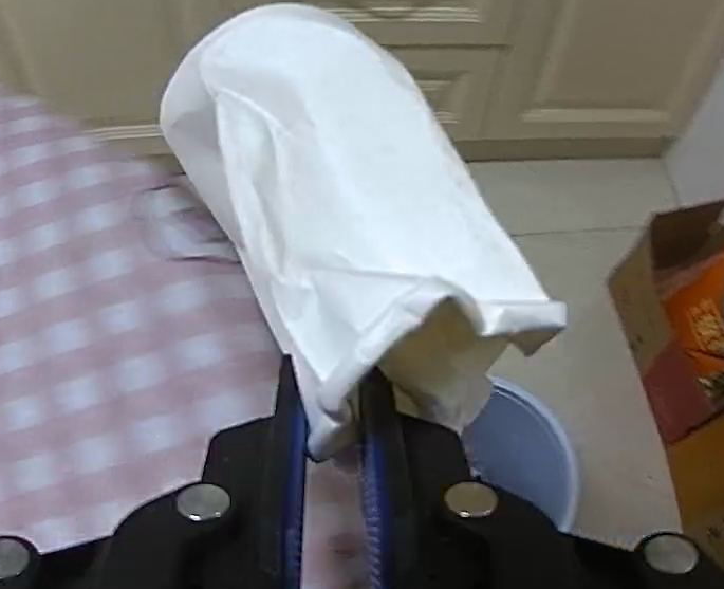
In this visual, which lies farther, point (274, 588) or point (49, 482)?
point (49, 482)

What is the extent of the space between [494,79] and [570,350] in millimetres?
451

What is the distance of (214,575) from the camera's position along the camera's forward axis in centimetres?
7.3

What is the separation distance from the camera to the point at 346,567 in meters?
0.208

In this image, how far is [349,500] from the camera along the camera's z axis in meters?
0.229

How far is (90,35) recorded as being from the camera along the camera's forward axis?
0.806 meters

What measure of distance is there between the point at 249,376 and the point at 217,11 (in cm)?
71.7

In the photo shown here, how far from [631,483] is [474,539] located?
981 mm

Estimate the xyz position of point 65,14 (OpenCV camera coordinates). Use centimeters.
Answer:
(-40.7, -37.5, 76.4)

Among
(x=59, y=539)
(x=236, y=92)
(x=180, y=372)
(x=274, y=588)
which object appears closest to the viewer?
(x=274, y=588)

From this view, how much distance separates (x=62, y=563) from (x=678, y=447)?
39.16 inches

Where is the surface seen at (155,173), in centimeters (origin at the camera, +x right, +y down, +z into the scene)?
(-9.2, -5.3, 27.8)

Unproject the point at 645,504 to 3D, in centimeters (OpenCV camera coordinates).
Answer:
(43.9, 33.6, 91.1)

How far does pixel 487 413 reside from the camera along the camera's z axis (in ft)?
2.518

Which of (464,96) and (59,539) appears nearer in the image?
(59,539)

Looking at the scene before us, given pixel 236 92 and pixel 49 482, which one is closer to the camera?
pixel 236 92

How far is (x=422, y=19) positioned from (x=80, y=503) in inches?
31.99

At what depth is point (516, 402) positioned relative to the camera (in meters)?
0.715

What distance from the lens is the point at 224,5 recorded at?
793 millimetres

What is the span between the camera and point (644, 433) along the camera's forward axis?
96.3 cm

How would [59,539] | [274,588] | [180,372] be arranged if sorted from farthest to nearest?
1. [180,372]
2. [59,539]
3. [274,588]

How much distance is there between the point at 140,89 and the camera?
2.996 ft

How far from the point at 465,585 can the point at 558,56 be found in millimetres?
996
